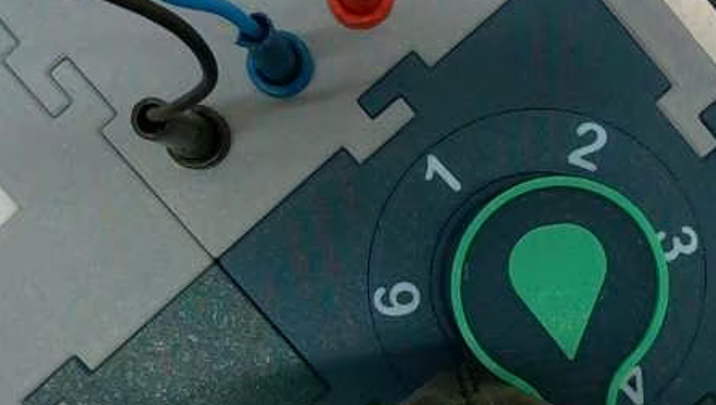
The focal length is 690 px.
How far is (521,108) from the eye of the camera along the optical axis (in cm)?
13.7

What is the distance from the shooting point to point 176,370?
0.14 m

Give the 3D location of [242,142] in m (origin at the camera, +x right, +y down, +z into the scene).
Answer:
(-0.023, -0.012, 0.142)

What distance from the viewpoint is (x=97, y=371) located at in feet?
0.47

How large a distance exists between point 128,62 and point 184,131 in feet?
0.09

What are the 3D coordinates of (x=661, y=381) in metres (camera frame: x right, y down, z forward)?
(0.062, 0.037, 0.132)

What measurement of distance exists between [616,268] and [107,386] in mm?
104

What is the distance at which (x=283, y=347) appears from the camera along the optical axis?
0.14 m

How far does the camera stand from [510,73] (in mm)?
138

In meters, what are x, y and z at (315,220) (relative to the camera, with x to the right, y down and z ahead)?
(-0.008, 0.004, 0.140)

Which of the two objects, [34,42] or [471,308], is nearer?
[471,308]

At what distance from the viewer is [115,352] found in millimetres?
142

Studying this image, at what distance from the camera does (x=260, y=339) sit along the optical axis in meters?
0.14

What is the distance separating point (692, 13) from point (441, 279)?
0.14 m

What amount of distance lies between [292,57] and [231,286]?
0.153ft

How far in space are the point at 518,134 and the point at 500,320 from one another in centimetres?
3.8

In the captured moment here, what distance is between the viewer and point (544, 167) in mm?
136

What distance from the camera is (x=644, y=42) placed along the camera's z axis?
0.14 m

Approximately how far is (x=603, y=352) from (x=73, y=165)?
4.35 inches
